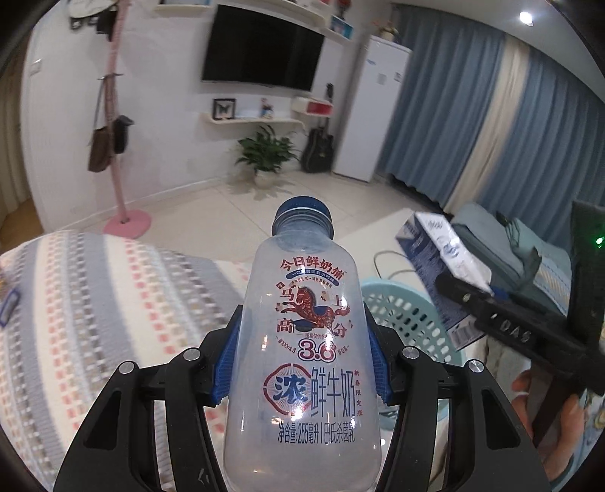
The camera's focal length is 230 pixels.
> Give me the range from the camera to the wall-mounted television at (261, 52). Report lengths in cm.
Maybe 124.9 centimeters.
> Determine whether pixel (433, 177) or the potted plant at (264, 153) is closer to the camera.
The closer one is the potted plant at (264, 153).
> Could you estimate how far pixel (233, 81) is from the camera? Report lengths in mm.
1292 millimeters from the camera.
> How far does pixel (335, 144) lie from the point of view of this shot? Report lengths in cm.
I'd say 243.1 centimeters.
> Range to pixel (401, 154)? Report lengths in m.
2.396 meters or so.
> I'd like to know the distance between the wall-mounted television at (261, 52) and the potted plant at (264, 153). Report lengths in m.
That's roughly 0.844 meters.
